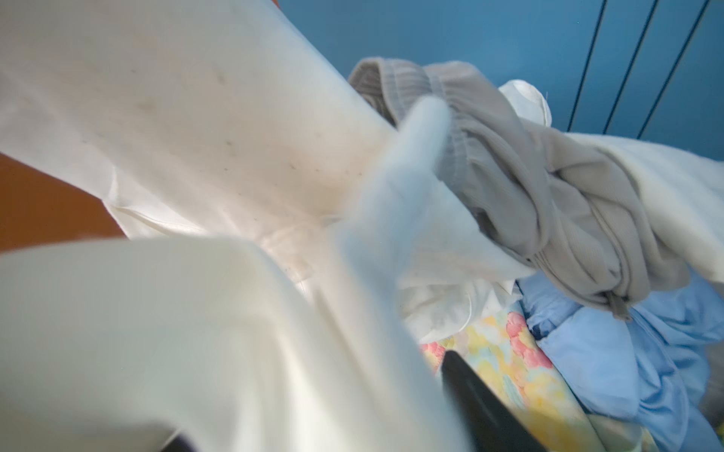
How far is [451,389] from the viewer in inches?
2.92

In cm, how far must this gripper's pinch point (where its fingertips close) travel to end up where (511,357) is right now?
25.4

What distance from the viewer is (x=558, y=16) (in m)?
0.247

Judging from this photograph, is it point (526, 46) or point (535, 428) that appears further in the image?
point (526, 46)

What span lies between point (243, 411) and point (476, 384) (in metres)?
0.064

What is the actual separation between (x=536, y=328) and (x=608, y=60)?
0.892 ft

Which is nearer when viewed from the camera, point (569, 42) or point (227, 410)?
point (227, 410)

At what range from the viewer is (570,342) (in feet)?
0.763

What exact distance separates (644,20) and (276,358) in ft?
1.287

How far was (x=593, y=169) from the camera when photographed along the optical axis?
14.4 centimetres

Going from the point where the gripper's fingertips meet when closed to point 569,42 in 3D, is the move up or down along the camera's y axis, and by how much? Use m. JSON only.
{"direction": "up", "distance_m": 0.219}

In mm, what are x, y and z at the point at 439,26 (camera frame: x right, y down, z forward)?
(94, -197, 278)

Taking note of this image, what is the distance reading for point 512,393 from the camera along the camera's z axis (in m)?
0.253

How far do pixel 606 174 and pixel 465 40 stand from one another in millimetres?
214

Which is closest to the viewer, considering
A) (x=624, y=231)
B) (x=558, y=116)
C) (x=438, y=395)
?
(x=438, y=395)

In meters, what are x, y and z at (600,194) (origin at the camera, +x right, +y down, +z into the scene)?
(0.141, -0.013, 0.144)

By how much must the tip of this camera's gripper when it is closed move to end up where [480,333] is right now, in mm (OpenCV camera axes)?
(145, 72, 194)

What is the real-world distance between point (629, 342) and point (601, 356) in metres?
0.024

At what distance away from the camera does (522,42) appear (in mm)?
270

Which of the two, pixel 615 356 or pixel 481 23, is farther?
pixel 481 23

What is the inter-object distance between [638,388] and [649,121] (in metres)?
0.275

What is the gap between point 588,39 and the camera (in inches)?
9.99

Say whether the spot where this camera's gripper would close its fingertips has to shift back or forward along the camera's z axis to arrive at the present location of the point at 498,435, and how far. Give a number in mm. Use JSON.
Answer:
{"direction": "back", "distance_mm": 39}

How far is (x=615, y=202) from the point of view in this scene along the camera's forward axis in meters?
0.143

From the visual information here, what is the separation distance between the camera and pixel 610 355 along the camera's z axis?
0.709 feet

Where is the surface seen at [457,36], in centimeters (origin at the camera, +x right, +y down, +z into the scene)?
(11.5, -18.9, 28.0)

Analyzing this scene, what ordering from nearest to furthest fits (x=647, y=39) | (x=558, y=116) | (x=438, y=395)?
(x=438, y=395) → (x=647, y=39) → (x=558, y=116)
